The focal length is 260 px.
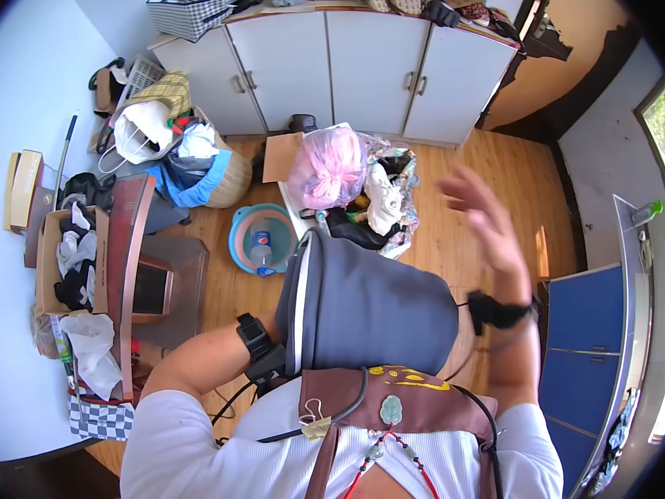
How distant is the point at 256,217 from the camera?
4.170 ft

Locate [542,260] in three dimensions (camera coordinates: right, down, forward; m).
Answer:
(1.318, 0.064, 1.189)

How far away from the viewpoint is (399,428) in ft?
0.616

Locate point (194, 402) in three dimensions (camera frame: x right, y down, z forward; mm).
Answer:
(-150, 170, 214)

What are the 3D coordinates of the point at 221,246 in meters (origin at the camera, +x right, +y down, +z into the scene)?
(-0.603, -0.017, 1.301)

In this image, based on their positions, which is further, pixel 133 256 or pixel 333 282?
pixel 133 256

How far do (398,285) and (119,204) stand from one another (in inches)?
37.02

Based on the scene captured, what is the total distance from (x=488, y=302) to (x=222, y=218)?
1.374 metres

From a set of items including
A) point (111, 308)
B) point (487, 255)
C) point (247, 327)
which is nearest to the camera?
point (487, 255)

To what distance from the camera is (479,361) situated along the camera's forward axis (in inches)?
12.86

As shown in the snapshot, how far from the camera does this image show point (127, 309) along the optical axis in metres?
0.588

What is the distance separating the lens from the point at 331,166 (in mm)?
843

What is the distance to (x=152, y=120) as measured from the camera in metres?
0.739

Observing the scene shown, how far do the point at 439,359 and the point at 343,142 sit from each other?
737 millimetres

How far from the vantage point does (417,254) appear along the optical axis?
1268 millimetres

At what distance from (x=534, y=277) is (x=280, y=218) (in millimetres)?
1554

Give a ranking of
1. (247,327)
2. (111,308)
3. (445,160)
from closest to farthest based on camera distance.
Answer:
(247,327)
(111,308)
(445,160)

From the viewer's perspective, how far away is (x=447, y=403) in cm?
21.2

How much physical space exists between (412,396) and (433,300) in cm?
14.8

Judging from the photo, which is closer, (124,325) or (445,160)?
(124,325)

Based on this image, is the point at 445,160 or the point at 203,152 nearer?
the point at 203,152

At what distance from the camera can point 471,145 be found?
138.0cm

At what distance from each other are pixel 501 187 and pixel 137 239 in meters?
1.867
